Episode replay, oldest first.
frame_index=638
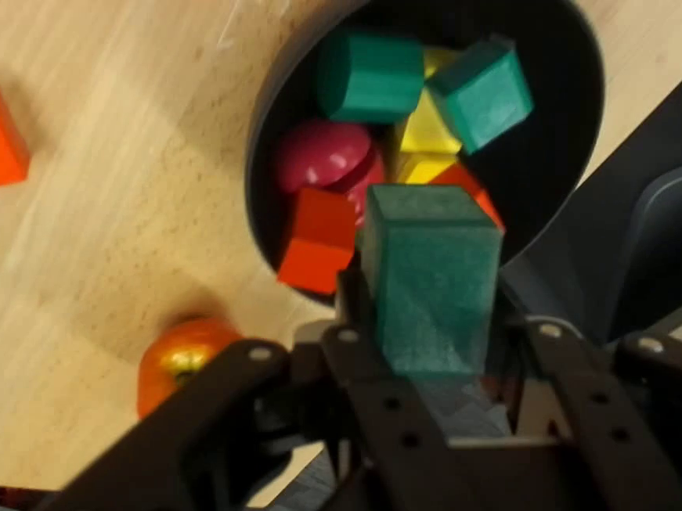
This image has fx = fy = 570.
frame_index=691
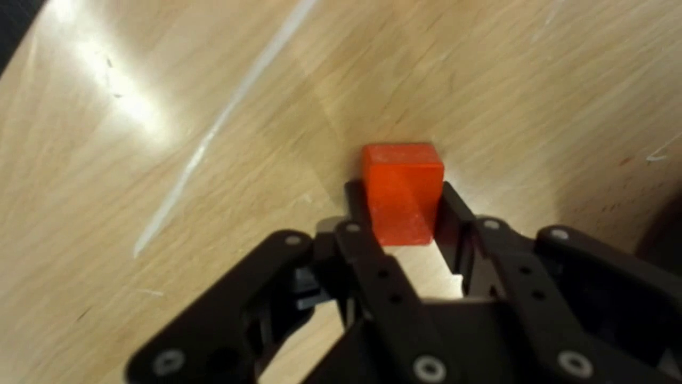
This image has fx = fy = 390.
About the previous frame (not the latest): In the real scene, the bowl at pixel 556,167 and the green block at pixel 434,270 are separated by 7.2 inches, point to point.
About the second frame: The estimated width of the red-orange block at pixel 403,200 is 1.1 inches.
